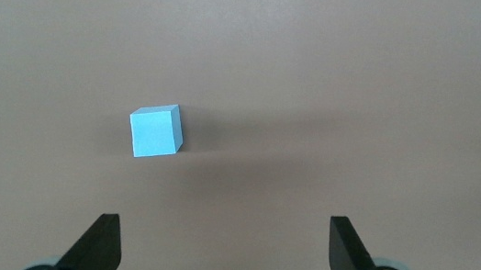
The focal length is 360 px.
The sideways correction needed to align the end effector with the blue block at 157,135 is 117 mm left.
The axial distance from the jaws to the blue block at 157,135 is 326 mm.
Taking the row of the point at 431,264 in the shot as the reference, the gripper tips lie above it.
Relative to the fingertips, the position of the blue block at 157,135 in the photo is higher.
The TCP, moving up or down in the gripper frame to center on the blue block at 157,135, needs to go 32 mm down.
